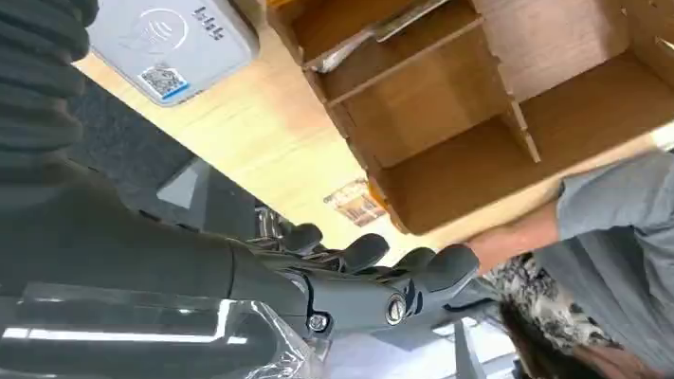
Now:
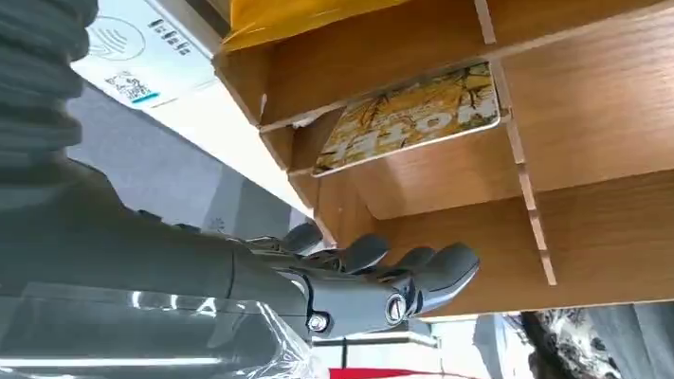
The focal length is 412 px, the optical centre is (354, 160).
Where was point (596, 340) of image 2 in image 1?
[573, 305]
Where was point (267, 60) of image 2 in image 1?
[292, 27]
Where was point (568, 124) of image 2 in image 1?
[514, 47]
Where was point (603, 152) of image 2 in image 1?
[542, 65]
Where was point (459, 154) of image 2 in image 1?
[443, 90]
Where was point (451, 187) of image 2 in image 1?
[441, 120]
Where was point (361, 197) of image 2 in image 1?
[371, 148]
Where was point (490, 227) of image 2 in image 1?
[478, 144]
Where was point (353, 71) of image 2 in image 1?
[368, 11]
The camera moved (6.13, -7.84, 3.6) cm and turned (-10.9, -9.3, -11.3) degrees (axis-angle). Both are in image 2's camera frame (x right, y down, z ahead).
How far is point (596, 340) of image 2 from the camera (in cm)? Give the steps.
In image 1: (573, 305)
Lens distortion: small
Corrected for the turn = (573, 305) rotated by (10.9, 9.3, 11.3) degrees = (623, 279)
Disparity in y = 279 - 340 = -61 px
Pixels from centre = 279 - 160 = 119 px
Depth = (focal length · move down - pixels from centre · move ahead) / disparity = (412 · (-7.84) - 119 · 3.6) / (-61) = (-3230.08 - 428.4) / (-61) = -3658.48 / (-61) = 60.0 cm
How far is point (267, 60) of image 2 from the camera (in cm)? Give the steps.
In image 1: (292, 27)
Lens distortion: small
Corrected for the turn = (292, 27) rotated by (10.9, 9.3, 11.3) degrees = (394, -69)
Disparity in y = -69 - 60 = -129 px
Pixels from centre = -69 - 160 = -229 px
Depth = (focal length · move down - pixels from centre · move ahead) / disparity = (412 · (-7.84) - (-229) · 3.6) / (-129) = (-3230.08 - (-824.4)) / (-129) = -2405.68 / (-129) = 18.6 cm
